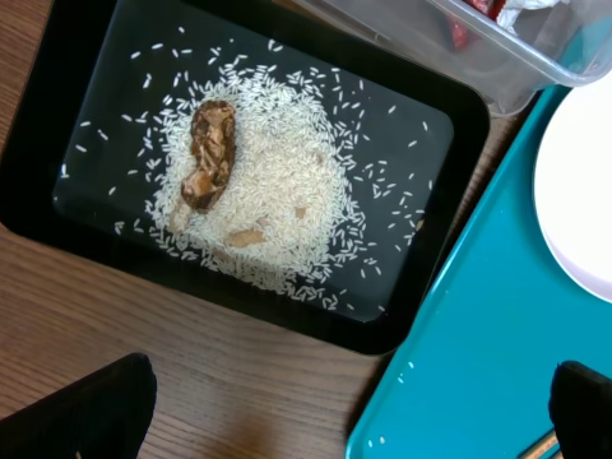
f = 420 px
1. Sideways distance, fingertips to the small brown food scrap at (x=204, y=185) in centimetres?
left: 9.7cm
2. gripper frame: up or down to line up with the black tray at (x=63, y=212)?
down
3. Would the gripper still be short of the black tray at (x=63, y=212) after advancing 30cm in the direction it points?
no
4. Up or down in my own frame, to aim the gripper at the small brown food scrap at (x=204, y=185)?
down
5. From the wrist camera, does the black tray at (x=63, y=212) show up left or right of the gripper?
left
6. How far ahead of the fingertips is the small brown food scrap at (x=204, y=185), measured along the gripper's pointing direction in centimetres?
18.5cm
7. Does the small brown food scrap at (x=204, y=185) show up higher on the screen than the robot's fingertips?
yes
